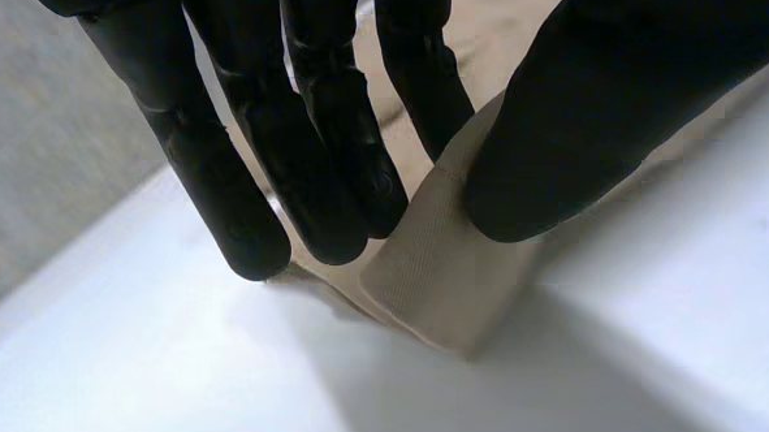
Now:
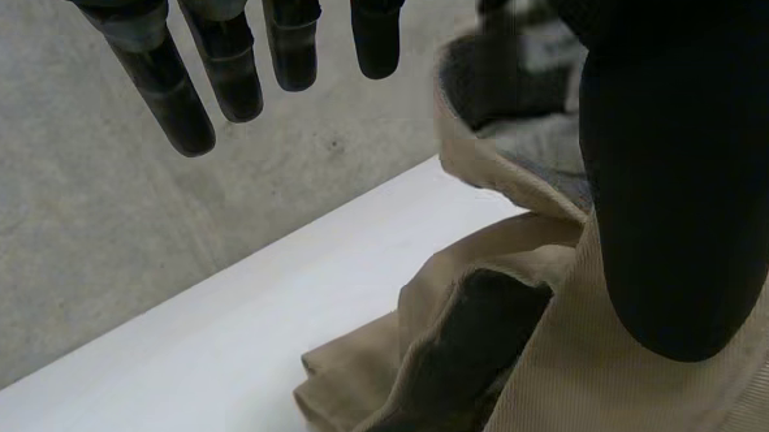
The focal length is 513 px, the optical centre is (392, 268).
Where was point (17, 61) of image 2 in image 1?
out of view
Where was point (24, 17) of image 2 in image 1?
out of view
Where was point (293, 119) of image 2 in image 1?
out of view
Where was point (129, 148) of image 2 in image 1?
out of view
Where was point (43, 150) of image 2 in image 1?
out of view
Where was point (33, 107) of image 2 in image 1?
out of view
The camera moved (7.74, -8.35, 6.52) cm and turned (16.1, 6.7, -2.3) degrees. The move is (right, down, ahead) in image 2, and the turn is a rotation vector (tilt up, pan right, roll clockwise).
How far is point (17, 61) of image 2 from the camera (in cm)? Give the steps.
Match in image 1: out of view, so can't triangulate
Estimated depth ≈ 49.8 cm
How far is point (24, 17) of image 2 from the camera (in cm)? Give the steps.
Match in image 1: out of view, so can't triangulate
Estimated depth ≈ 49.5 cm
